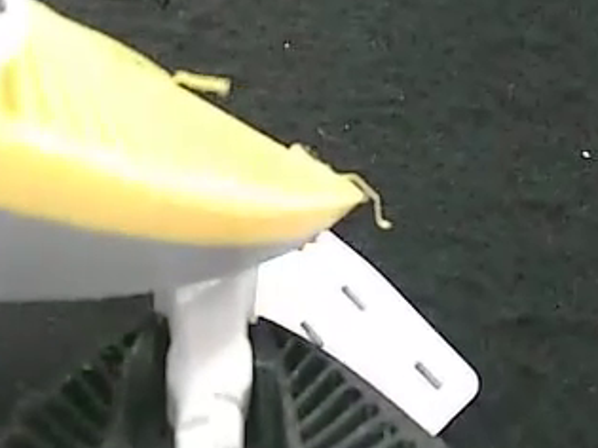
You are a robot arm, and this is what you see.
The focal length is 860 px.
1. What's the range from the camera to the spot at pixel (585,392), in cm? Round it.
20 cm
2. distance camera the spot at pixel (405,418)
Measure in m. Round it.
0.11 m
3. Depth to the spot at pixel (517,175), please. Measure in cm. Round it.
22 cm
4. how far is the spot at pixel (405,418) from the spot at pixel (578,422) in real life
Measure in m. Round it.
0.11 m
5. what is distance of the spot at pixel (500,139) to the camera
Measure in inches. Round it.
9 in
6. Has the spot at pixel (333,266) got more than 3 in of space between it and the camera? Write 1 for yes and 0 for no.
1
